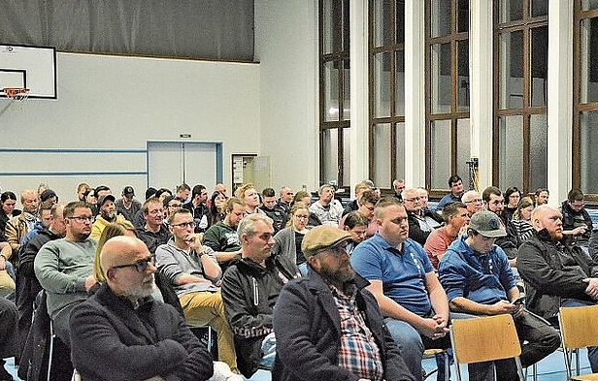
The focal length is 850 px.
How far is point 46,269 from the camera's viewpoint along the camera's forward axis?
5036 mm

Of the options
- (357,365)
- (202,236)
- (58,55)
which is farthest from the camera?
(58,55)

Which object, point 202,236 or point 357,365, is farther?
point 202,236

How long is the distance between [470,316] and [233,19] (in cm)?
1334

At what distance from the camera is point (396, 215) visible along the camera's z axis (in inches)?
190

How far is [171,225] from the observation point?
18.6ft

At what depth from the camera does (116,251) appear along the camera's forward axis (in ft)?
10.9

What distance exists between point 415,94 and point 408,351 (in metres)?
10.0

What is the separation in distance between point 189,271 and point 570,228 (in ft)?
19.6

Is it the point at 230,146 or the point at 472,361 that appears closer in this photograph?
the point at 472,361

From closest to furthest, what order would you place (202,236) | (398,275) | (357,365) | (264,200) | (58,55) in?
(357,365), (398,275), (202,236), (264,200), (58,55)

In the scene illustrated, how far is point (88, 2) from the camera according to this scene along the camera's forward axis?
1594cm

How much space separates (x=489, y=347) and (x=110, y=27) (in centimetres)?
1335

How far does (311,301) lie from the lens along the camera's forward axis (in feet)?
11.9

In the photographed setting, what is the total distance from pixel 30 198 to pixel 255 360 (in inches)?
268

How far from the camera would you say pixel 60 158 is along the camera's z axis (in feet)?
50.2

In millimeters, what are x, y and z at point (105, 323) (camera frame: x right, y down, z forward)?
(-733, 504, 3243)

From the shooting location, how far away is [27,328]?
6.07 meters

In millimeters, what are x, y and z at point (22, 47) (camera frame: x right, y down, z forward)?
(-4665, -2411, 14476)

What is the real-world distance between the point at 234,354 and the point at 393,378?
1592mm

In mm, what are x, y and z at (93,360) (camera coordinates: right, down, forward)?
(-764, 632, 3188)

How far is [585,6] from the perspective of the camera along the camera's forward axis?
37.9ft

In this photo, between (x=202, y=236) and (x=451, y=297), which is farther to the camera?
(x=202, y=236)
